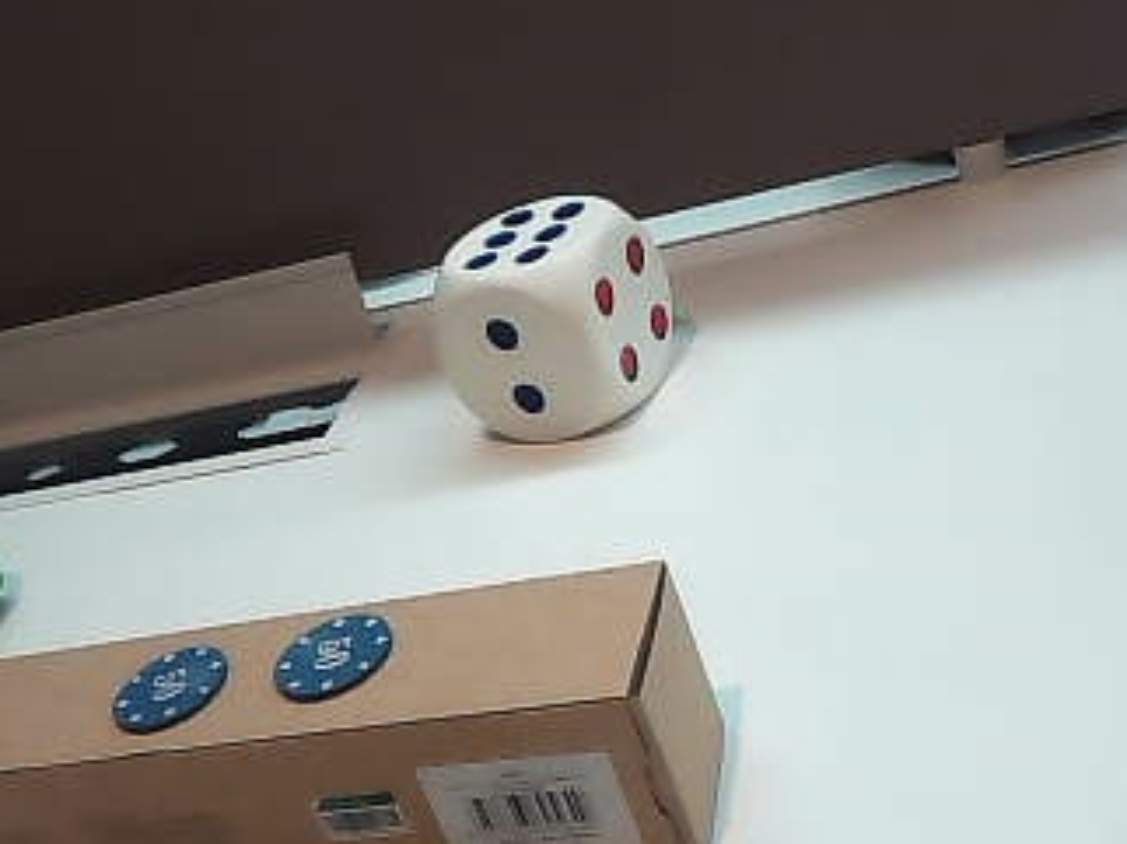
Q: For a two-finger grasp, how wide is the die near (554, 306)?
(A) 65 mm
(B) 106 mm
A: B
Q: nearer the camera? the box near (533, 740) or the die near (554, 306)
(A) the box
(B) the die
A: A
